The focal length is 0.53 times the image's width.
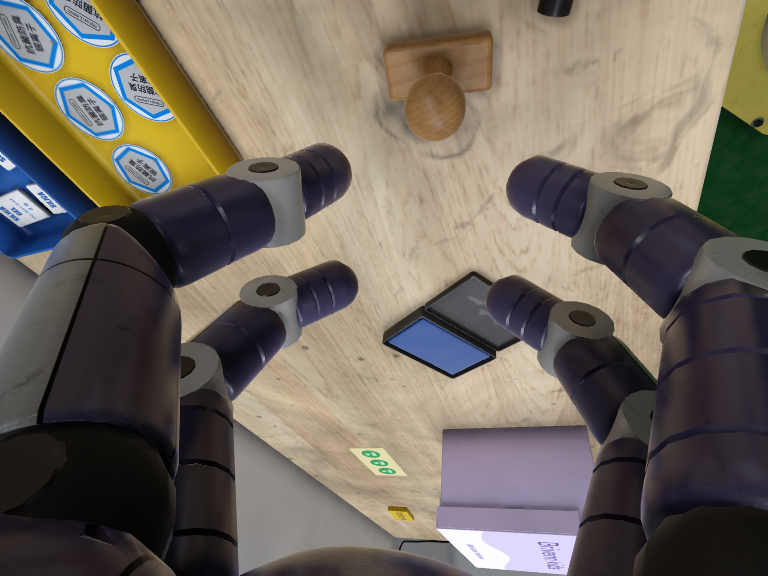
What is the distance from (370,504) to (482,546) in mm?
519

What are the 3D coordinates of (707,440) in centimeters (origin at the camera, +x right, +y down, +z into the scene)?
(4.8, 2.3, 6.3)

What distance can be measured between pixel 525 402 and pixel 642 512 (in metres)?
0.538

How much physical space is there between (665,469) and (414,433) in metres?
0.667

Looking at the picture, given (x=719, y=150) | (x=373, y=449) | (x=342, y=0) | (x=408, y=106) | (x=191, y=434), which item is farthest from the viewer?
(x=719, y=150)

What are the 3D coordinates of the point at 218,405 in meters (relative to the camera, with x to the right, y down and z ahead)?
(-0.056, 0.040, 0.141)

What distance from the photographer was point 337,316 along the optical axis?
470 millimetres

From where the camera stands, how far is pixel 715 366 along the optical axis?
0.074m

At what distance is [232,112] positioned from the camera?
0.977 feet

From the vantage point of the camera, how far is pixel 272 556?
0.799 metres

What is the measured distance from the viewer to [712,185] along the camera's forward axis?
1.230 metres

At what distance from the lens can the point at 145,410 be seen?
0.222 ft

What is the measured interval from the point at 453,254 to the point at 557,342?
20.8 centimetres

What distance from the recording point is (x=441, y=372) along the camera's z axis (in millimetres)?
506

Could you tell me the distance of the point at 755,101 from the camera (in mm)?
1003

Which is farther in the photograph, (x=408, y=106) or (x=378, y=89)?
(x=378, y=89)

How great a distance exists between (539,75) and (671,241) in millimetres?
182

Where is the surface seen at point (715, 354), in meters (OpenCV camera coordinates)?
(0.061, 0.012, 0.078)

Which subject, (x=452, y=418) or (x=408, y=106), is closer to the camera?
(x=408, y=106)

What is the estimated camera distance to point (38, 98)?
11.82 inches

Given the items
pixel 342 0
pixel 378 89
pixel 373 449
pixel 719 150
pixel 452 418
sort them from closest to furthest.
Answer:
pixel 342 0 < pixel 378 89 < pixel 452 418 < pixel 373 449 < pixel 719 150

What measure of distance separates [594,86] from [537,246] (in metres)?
0.134

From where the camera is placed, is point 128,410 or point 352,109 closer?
point 128,410
